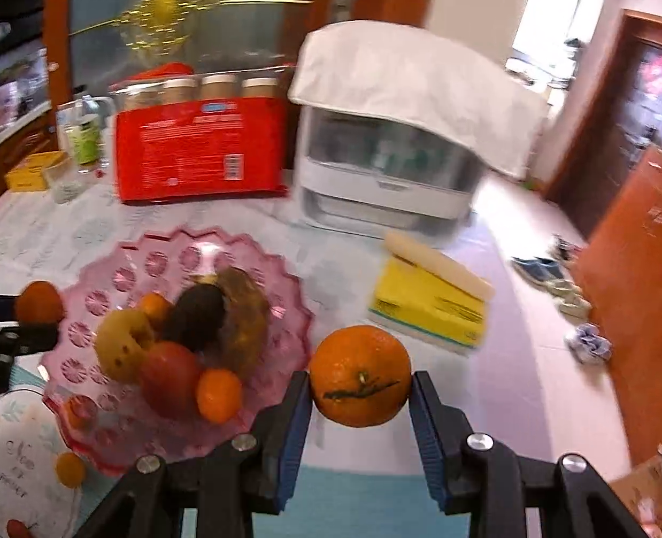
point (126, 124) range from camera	408 millimeters
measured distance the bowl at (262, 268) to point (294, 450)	271 millimeters
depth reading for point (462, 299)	346 millimeters
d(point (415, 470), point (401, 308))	171 millimeters
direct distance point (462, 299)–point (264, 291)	217 millimeters
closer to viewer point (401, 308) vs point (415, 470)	point (415, 470)
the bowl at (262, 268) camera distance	340 millimeters
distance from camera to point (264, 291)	332 millimeters
